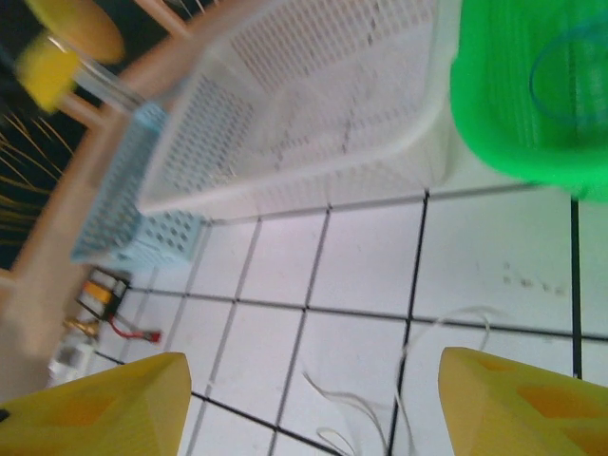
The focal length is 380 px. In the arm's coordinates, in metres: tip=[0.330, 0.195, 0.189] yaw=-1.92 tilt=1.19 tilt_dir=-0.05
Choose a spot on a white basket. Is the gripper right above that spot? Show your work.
White basket: at (313, 106)
Where the gripper would land: (506, 440)
Offset right in the picture ≈ -0.104 m
Offset up in the picture ≈ 0.367 m
Picture right, in the arm's axes = (cos(yaw), sin(yaw)) = (cos(-1.92), sin(-1.92)) = (-0.342, -0.940)
Picture up, in the arm's axes = (-sin(yaw), cos(yaw)) = (0.940, -0.342)
Move = offset right × picture right + offset up × picture up = -0.104 × (-0.342, -0.940) + 0.367 × (0.940, -0.342) = (0.381, -0.028) m
New position = tip + move = (0.330, 0.195) + (0.381, -0.028) = (0.711, 0.167) m
Distance to move = √(0.381² + (-0.028)²) = 0.382 m
Lined up (within 0.02 m)? 0.382 ≥ 0.02, so no
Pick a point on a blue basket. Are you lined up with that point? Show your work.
Blue basket: at (144, 247)
Where the gripper would land: (506, 440)
Offset right in the picture ≈ -0.321 m
Offset up in the picture ≈ 0.225 m
Picture right, in the arm's axes = (cos(yaw), sin(yaw)) = (cos(-1.92), sin(-1.92)) = (-0.342, -0.940)
Picture up, in the arm's axes = (-sin(yaw), cos(yaw)) = (0.940, -0.342)
Move = offset right × picture right + offset up × picture up = -0.321 × (-0.342, -0.940) + 0.225 × (0.940, -0.342) = (0.321, 0.225) m
New position = tip + move = (0.330, 0.195) + (0.321, 0.225) = (0.651, 0.420) m
Distance to move = √(0.321² + 0.225²) = 0.392 m
Lined up (within 0.02 m)? 0.392 ≥ 0.02, so no
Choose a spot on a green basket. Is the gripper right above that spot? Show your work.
Green basket: at (547, 138)
Where the gripper would land: (506, 440)
Offset right in the picture ≈ 0.085 m
Offset up in the picture ≈ 0.169 m
Picture right, in the arm's axes = (cos(yaw), sin(yaw)) = (cos(-1.92), sin(-1.92)) = (-0.342, -0.940)
Picture up, in the arm's axes = (-sin(yaw), cos(yaw)) = (0.940, -0.342)
Move = offset right × picture right + offset up × picture up = 0.085 × (-0.342, -0.940) + 0.169 × (0.940, -0.342) = (0.130, -0.138) m
New position = tip + move = (0.330, 0.195) + (0.130, -0.138) = (0.460, 0.057) m
Distance to move = √(0.130² + (-0.138)²) = 0.190 m
Lined up (within 0.02 m)? 0.190 ≥ 0.02, so no
